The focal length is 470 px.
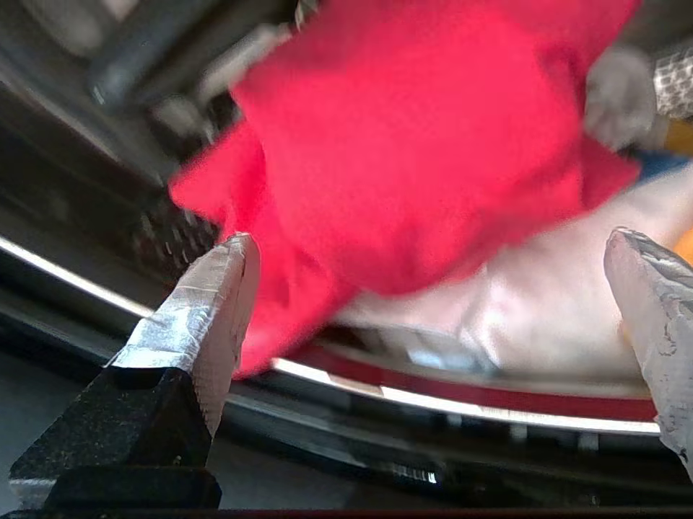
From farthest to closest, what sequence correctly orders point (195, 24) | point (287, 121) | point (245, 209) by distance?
point (195, 24), point (245, 209), point (287, 121)

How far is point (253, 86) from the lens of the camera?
16.6 centimetres

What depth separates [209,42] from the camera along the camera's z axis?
0.351 meters

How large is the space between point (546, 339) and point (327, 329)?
85 millimetres

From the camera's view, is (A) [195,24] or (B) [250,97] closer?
(B) [250,97]

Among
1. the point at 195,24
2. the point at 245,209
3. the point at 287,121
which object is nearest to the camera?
the point at 287,121

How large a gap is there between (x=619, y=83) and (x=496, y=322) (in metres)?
0.121

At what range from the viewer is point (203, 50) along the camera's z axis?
0.347 meters

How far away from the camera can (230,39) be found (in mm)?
366

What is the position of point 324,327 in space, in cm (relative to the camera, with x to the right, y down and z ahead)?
(-0.8, 2.7, 19.0)

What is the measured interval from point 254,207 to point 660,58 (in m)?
0.355

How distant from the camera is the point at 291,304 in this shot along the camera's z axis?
18.4cm

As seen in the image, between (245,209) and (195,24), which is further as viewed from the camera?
(195,24)

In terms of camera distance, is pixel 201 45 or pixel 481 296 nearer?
pixel 481 296

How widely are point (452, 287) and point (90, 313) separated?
13.8 centimetres

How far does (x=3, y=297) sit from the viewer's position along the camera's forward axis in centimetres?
18.1

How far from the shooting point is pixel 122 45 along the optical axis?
0.300 meters

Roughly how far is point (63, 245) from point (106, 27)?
173 millimetres

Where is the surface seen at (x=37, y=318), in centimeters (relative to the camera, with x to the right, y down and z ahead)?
(-11.1, 2.1, 18.0)

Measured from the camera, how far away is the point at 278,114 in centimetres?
15.9

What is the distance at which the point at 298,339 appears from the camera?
0.186m

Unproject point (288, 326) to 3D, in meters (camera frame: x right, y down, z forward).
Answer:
(-0.022, 0.026, 0.183)
